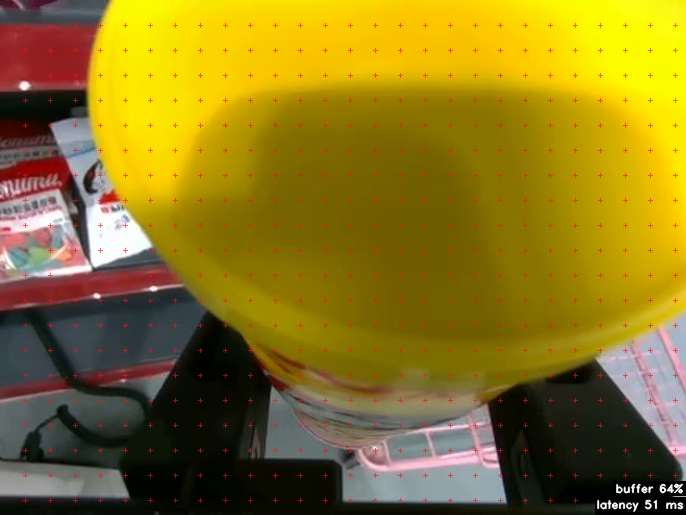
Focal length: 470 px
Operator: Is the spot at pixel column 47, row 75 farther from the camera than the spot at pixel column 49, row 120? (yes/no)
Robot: no
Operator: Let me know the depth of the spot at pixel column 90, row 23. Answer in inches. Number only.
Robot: 12.1
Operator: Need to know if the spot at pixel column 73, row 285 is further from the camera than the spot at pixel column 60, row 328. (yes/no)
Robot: no
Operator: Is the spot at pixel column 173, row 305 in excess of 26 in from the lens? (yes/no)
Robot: yes
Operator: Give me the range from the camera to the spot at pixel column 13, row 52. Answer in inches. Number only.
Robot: 11.9
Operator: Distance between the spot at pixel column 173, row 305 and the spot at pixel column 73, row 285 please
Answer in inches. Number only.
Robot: 15.7
